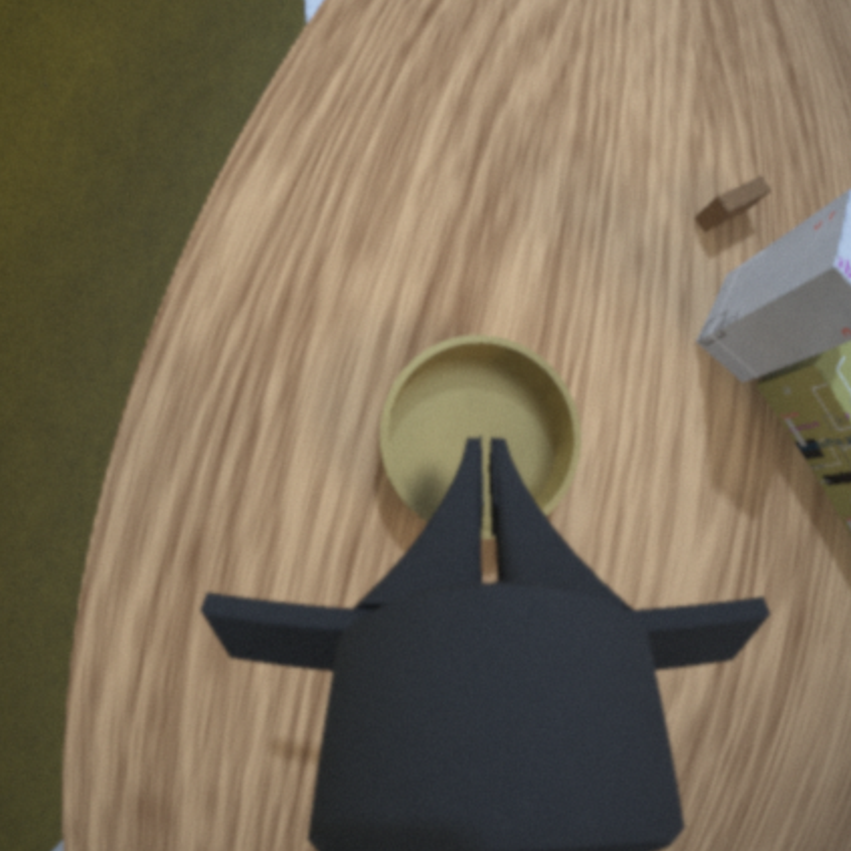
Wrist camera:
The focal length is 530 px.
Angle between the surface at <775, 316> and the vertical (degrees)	0
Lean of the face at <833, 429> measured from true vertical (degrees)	0
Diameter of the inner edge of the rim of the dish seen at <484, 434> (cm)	8
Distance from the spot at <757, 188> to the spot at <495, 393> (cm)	21
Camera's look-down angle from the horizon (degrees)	80
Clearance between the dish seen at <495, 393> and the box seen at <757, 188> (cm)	15
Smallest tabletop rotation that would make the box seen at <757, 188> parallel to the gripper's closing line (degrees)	32
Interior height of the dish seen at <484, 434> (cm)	2
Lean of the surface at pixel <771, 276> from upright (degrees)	0
